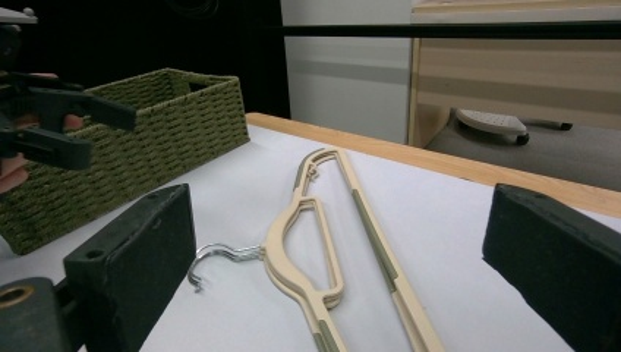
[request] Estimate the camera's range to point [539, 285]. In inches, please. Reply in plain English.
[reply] In this image, the depth of point [539, 285] is roughly 3.0 in.
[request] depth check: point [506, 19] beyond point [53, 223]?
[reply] yep
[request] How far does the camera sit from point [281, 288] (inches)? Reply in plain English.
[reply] Point [281, 288] is at a depth of 12.1 in.
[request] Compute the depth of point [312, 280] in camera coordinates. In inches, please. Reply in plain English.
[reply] From the lens, point [312, 280] is about 12.3 in away.
